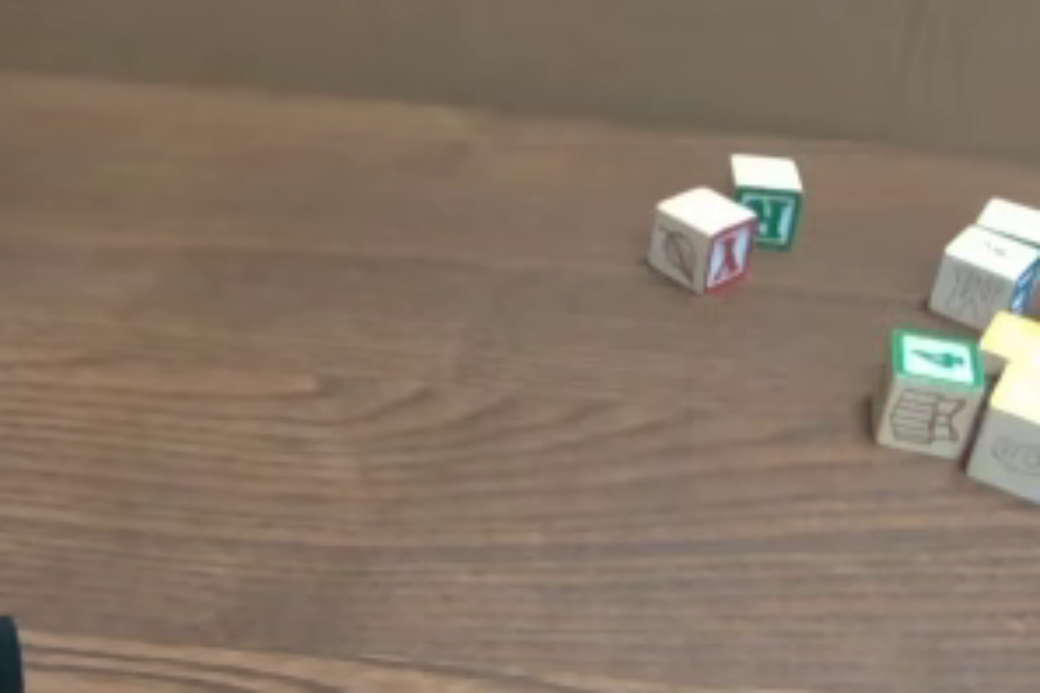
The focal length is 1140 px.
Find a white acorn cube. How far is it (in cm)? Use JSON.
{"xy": [702, 225], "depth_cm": 46.0}
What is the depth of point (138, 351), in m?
0.407
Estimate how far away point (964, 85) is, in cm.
60.3
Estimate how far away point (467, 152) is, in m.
0.572
